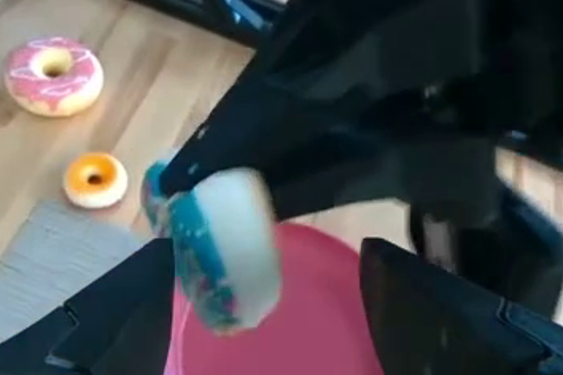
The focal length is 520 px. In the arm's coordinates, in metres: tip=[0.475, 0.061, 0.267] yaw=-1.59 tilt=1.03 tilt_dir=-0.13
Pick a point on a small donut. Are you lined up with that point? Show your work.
Small donut: at (218, 258)
Going straight down, the gripper lands at: (279, 269)
Error right in the picture ≈ -0.014 m
Error up in the picture ≈ -0.002 m
Picture right, in the arm's axes = (cos(yaw), sin(yaw)) = (cos(-1.59), sin(-1.59)) = (-0.019, -1.000)
Picture up, in the arm's axes = (-sin(yaw), cos(yaw)) = (1.000, -0.019)
Move = error right × picture right + error up × picture up = -0.014 × (-0.019, -1.000) + (-0.002) × (1.000, -0.019) = (-0.002, 0.014) m
Goal = tip + move = (0.475, 0.061) + (-0.002, 0.014) = (0.473, 0.075) m
Length of the move = √((-0.002)² + 0.014²) = 0.014 m
Lined up (within 0.02 m)? 0.014 < 0.02, so yes
